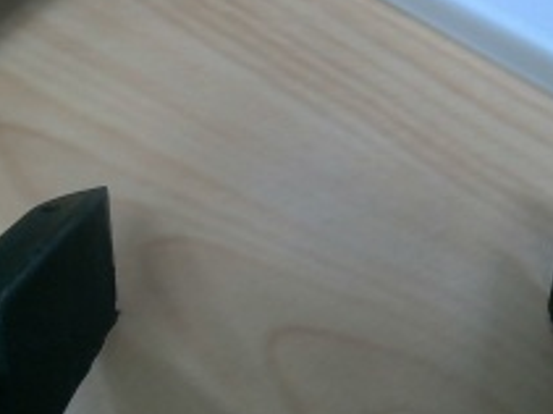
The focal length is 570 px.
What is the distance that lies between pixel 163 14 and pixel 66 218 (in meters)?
0.076

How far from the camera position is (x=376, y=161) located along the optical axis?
0.116 metres

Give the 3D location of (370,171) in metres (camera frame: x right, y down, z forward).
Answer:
(0.019, -0.007, 0.115)

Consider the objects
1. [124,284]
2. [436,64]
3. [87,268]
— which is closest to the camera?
[87,268]

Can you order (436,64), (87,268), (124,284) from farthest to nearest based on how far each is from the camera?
(436,64)
(124,284)
(87,268)

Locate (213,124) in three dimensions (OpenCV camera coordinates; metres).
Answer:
(-0.013, -0.018, 0.122)

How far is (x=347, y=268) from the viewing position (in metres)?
0.106

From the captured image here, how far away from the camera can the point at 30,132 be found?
12.3 cm

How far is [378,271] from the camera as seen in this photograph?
0.105 meters

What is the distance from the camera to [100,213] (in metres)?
0.086

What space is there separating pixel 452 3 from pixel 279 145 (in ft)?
0.168

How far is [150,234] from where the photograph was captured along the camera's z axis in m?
0.111

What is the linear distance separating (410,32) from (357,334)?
72mm

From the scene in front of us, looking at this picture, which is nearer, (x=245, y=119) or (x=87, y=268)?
(x=87, y=268)

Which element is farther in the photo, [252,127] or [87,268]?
[252,127]

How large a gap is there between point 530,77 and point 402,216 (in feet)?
0.151

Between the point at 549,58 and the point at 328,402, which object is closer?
the point at 328,402

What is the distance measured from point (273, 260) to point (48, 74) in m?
0.070

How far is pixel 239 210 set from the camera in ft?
0.368

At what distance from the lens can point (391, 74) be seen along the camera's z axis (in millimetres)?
126

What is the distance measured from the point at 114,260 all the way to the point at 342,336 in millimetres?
43

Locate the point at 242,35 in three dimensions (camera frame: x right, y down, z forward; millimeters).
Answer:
(-8, -40, 133)

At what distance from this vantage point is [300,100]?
0.124 metres
